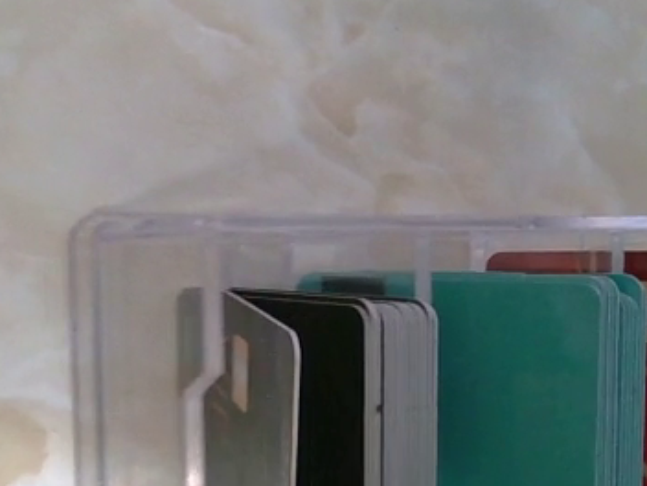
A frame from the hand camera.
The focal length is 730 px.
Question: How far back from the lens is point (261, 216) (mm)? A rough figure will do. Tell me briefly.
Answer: Maybe 158mm.

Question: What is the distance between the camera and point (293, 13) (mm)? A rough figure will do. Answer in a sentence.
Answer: It's about 162mm away.

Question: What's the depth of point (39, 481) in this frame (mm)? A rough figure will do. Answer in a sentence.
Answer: It's 140mm away.

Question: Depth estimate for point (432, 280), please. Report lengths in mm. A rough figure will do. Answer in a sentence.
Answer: It's about 129mm away.

